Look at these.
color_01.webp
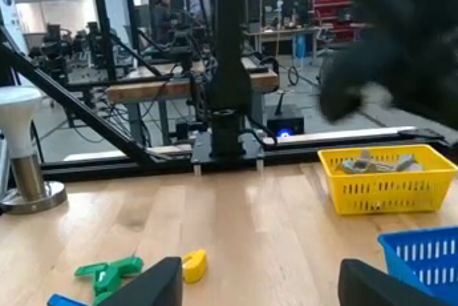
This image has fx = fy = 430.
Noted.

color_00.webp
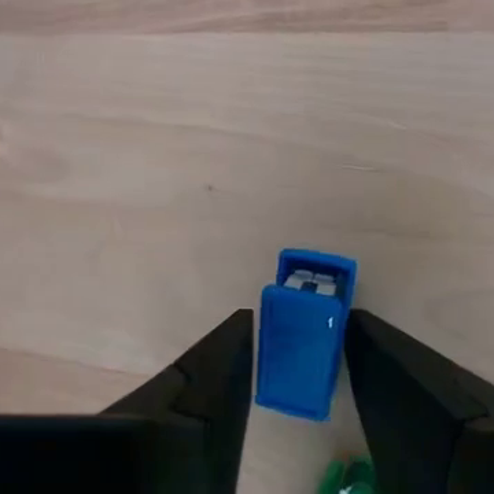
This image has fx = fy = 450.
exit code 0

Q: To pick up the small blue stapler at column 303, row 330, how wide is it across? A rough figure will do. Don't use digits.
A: Two centimetres
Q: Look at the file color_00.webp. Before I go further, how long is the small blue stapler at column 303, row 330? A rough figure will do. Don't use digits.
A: Four centimetres
